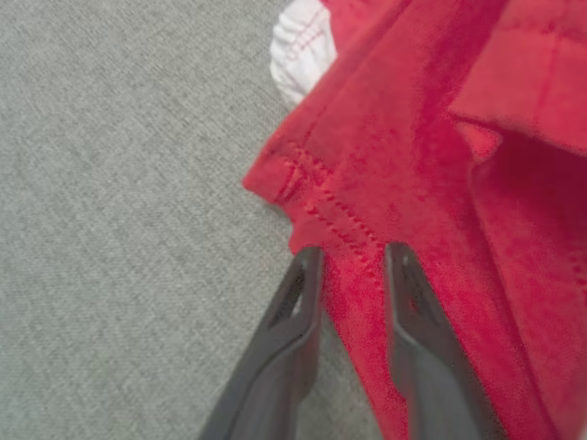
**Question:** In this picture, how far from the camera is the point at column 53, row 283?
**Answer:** 12.8 cm

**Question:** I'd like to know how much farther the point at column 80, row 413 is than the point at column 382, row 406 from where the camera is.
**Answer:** 2.5 cm

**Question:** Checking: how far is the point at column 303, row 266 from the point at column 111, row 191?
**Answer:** 6.7 cm

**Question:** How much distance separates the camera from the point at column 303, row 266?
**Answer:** 9.3 cm

